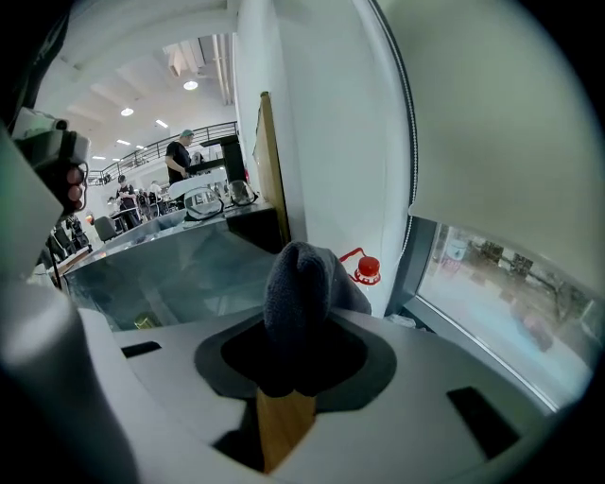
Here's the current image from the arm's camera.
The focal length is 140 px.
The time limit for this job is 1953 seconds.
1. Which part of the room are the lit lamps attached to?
Ceiling
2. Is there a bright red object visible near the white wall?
Yes
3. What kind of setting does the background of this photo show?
It shows a bright indoor workspace with white walls and ceiling lights.
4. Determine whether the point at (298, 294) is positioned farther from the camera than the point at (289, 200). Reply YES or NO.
NO
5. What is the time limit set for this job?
1953 seconds
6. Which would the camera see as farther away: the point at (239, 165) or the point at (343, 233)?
The more distant is the point at (239, 165).
